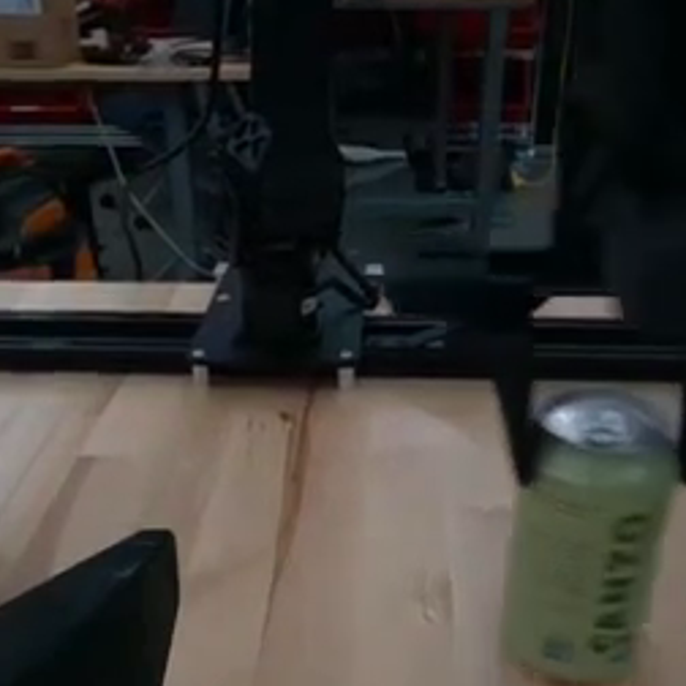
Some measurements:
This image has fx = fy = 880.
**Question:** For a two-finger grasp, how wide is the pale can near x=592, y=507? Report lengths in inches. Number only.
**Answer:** 2.3

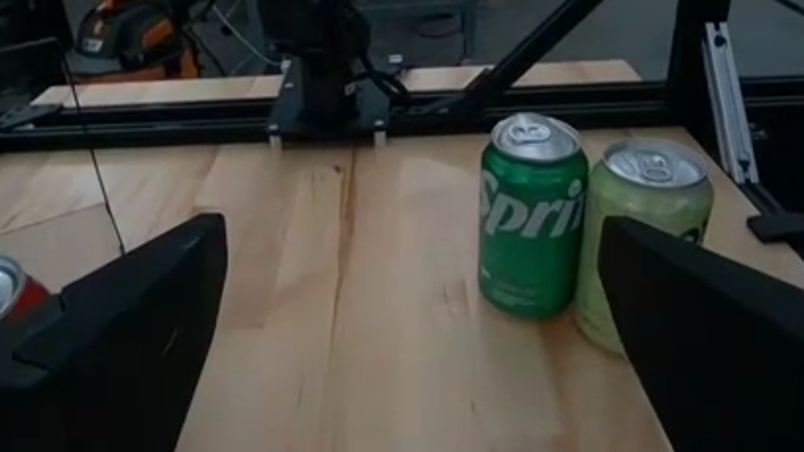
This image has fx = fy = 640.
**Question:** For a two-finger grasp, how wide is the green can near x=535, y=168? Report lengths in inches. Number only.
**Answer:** 2.4

